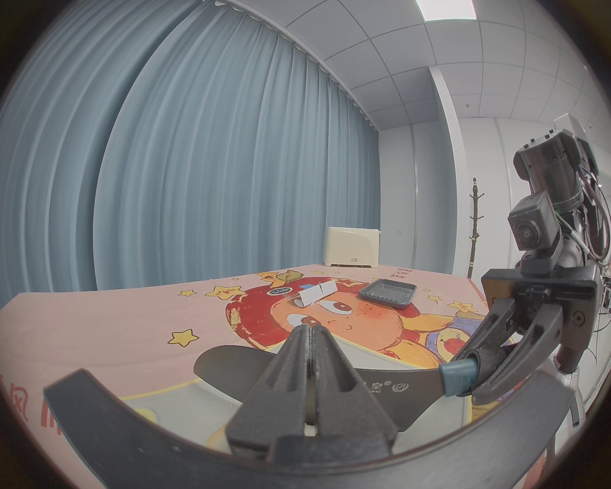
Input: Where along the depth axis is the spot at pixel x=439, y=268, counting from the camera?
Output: Approximately 206.7 centimeters.
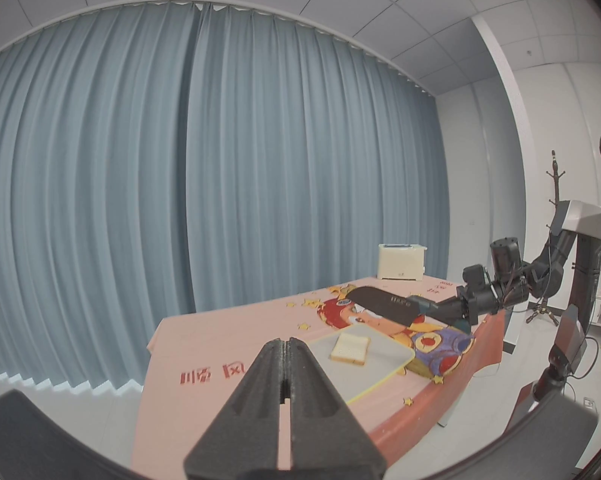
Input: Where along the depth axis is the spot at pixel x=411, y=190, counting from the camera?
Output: Approximately 195.9 centimeters.
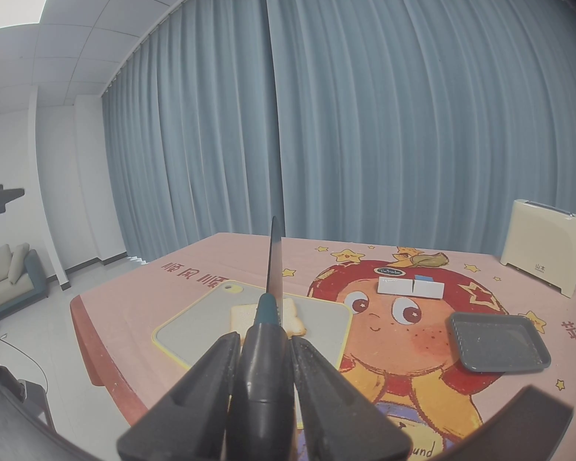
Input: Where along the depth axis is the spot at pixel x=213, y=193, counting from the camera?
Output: Approximately 142.6 centimeters.
